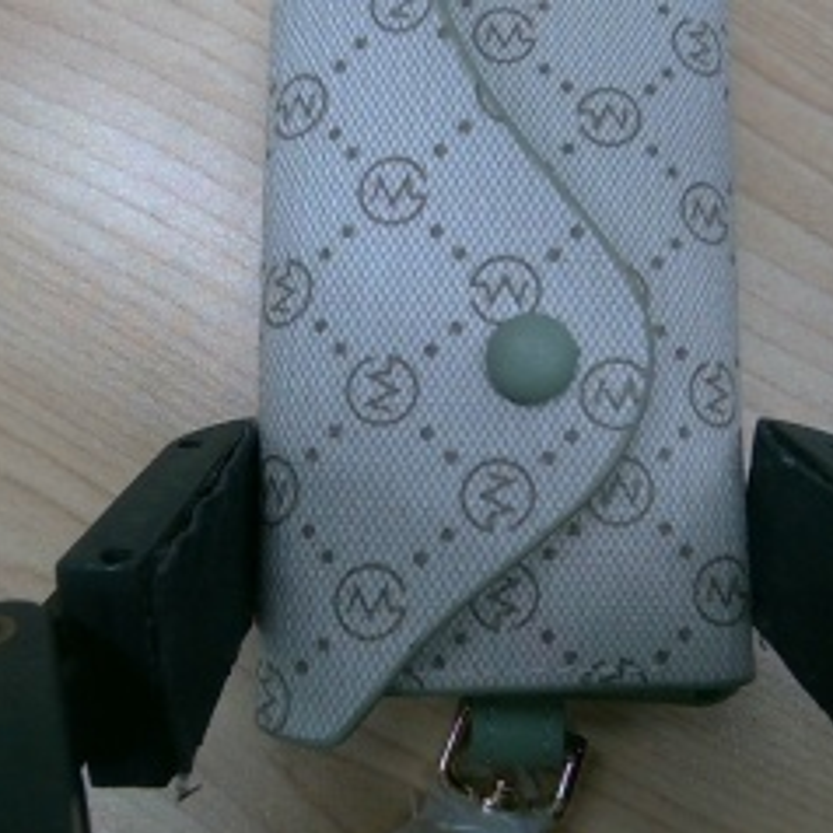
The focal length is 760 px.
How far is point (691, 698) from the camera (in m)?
0.105
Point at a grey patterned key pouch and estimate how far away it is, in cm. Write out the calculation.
Location: (505, 502)
Edges: (264, 372), (736, 372)
Apparent size = 736 - 264 = 472 px
True size ~ 5.2 cm
Depth = focal length * true size / apparent size = 760 * 5.2 / 472 = 8.4 cm
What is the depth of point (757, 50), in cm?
12.1
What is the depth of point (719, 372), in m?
0.085
